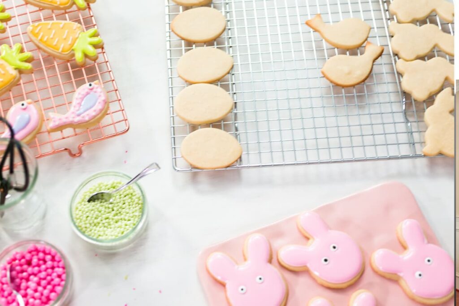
(1) What's the range from the camera to the metal spoon at (132, 180) in cm?
Solution: ~73.4 centimeters
(2) In this picture, how far from the camera is the carrot-shaped cookie at (65, 40) in cm?
Solution: ~79.4 centimeters
(3) Camera-to-pink frosted bunny cookie at (324, 254) range in cm?
Solution: ~73.3 centimeters
